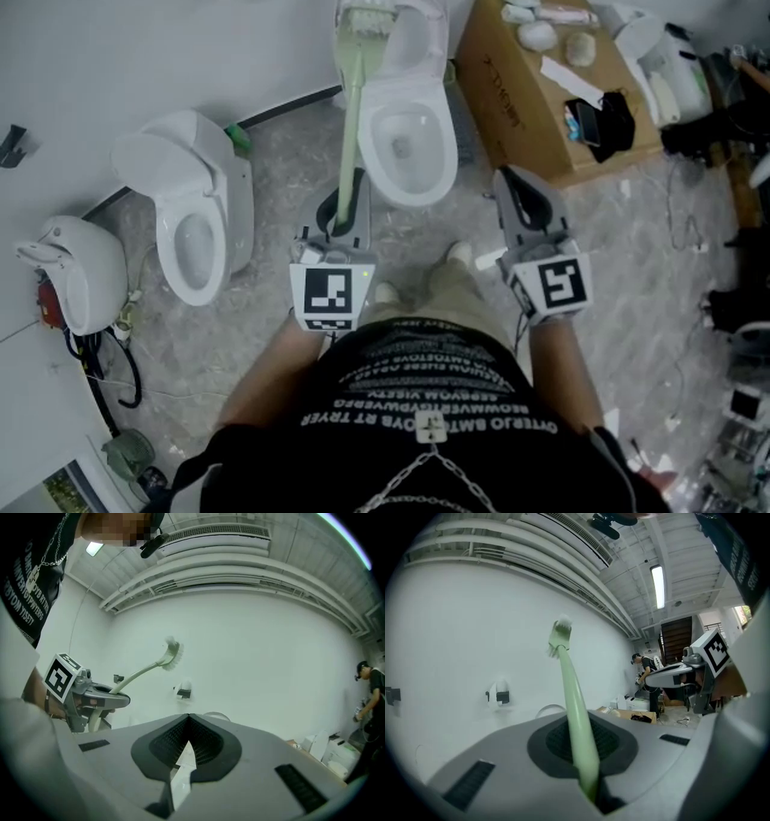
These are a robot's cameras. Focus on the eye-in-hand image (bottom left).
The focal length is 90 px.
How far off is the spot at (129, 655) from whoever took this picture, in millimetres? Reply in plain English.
The depth of the spot at (129, 655) is 1382 mm.
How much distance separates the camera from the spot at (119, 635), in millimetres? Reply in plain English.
From the viewpoint of this photo, the spot at (119, 635) is 1591 mm away.
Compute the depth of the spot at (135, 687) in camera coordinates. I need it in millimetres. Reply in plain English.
The spot at (135, 687) sits 1243 mm from the camera.
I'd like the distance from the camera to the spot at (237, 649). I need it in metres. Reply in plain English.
The distance from the camera to the spot at (237, 649) is 0.943 m.
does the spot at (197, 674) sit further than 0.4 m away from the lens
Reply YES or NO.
YES
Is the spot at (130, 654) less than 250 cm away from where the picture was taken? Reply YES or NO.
YES
